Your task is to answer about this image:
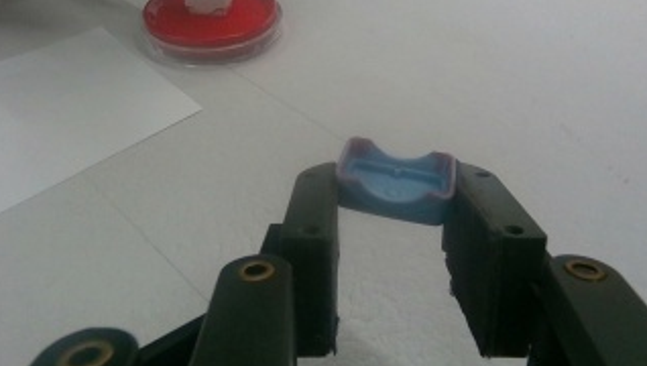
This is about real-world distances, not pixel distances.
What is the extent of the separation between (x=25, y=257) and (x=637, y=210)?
0.794 feet

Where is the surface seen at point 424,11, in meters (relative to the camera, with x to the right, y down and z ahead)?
(0.068, -0.116, 0.292)

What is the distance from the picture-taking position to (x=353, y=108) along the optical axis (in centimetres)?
22.3

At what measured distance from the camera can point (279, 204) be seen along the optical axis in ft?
0.60

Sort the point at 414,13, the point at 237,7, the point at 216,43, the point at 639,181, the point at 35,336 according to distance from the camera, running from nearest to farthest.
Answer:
1. the point at 35,336
2. the point at 639,181
3. the point at 216,43
4. the point at 237,7
5. the point at 414,13

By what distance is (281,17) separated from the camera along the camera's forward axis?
0.26 metres

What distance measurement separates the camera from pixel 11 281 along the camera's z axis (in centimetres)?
15.8

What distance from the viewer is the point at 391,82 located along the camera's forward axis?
238 mm

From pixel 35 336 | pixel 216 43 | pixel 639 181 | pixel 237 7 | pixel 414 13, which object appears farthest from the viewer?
pixel 414 13

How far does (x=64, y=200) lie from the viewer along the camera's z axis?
0.598 ft

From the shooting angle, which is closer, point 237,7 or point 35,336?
point 35,336

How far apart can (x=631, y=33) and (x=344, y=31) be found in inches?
7.58

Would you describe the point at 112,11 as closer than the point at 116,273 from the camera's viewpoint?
No

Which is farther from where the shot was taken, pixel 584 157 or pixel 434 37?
pixel 434 37

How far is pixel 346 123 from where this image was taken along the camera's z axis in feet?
0.70

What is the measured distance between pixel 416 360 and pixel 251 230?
76 millimetres

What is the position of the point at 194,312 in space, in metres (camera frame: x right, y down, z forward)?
(-0.043, 0.043, 0.151)

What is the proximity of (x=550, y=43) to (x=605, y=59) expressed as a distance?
34 millimetres

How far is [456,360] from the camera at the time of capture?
0.459ft

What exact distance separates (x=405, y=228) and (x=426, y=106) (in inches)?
3.13

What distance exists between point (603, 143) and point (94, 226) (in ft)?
0.76

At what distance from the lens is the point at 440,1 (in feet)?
0.99

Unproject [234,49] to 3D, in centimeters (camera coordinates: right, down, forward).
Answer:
(-4.7, -7.2, 24.0)
